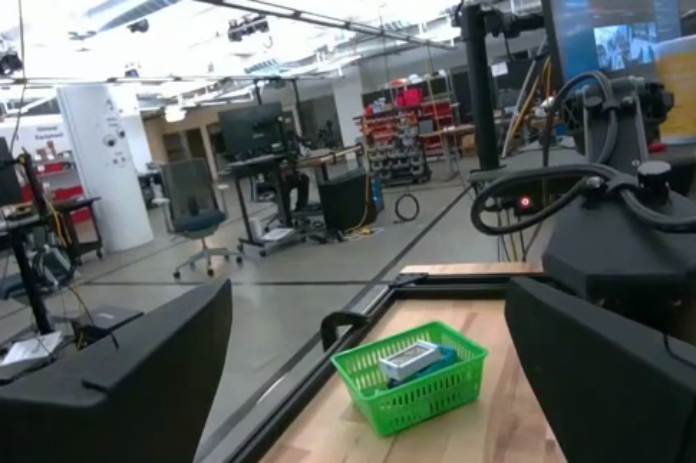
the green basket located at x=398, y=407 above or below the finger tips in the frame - Below
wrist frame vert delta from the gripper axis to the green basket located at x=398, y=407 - 30.2 cm down
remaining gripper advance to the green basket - 29.0 cm
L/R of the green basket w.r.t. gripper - Right
